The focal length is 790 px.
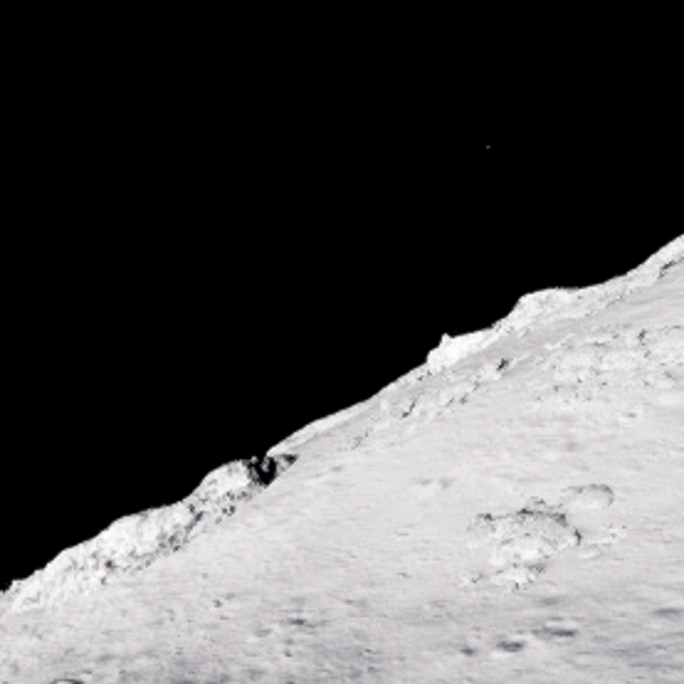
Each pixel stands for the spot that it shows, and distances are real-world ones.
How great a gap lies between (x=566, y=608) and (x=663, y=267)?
33.1 m

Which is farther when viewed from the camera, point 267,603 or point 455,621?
point 267,603

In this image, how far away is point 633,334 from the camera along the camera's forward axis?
3353 centimetres

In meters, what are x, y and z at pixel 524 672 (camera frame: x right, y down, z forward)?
(3.61, 6.58, 15.59)

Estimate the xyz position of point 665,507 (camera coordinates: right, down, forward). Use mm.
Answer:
(8585, 4445, 20977)

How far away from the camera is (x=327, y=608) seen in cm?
2314

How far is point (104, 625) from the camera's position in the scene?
3050 cm

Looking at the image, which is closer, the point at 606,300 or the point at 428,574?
the point at 428,574

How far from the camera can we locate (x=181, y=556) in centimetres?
3602

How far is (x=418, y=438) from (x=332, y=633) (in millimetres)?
14929

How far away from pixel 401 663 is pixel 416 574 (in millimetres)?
5060

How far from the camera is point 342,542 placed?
28.1 m

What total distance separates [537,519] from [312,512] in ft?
41.2

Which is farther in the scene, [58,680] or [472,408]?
[472,408]

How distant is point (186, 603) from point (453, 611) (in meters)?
12.8

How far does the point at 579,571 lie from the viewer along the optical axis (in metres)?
19.4

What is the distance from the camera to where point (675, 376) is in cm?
2880

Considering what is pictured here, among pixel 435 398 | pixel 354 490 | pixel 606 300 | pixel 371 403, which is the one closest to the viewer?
pixel 354 490

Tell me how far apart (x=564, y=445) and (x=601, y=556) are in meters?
8.17

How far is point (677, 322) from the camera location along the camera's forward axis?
111ft

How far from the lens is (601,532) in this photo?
2078 cm

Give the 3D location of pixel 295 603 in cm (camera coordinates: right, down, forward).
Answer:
(-146, 822, 2454)

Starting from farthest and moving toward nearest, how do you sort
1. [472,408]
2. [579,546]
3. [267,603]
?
[472,408], [267,603], [579,546]
